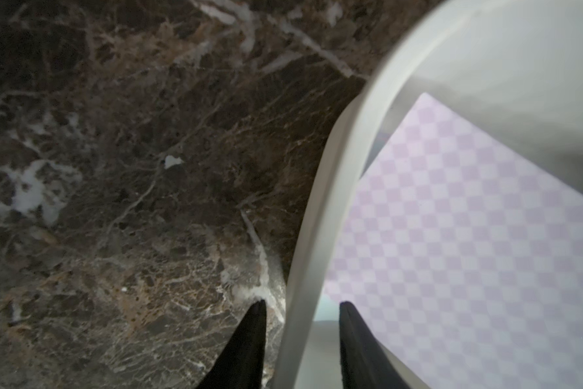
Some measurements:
Which vertical way does the arm shift, in its camera's picture, to aim straight at the lilac checked sheet near (x=474, y=264)?
Answer:
Up.
Identify whether the lilac checked sheet near (x=474, y=264) is left or right of the gripper in the image.
Answer:
Right.
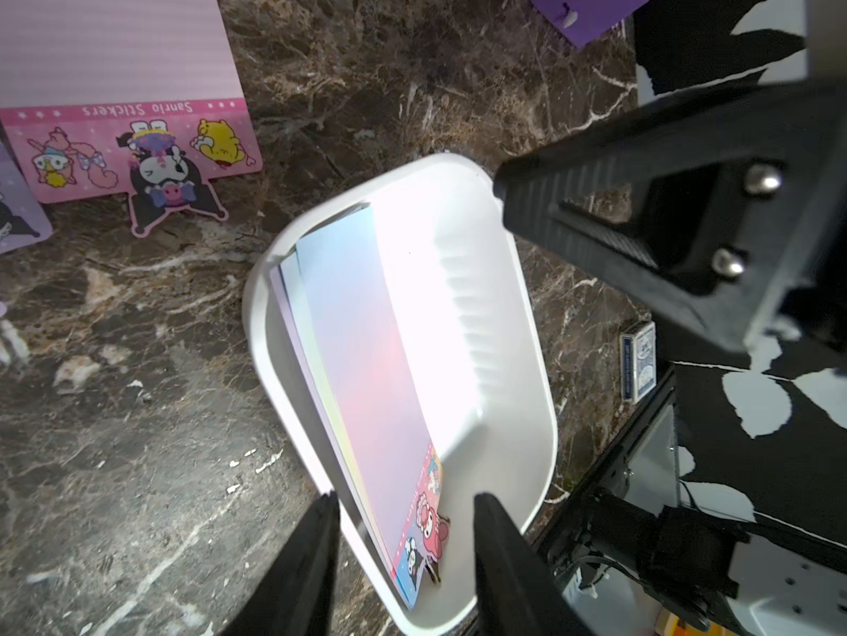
Identify whether the storage box near (x=459, y=298) is left or right of the gripper in the image.
Answer:
Right.
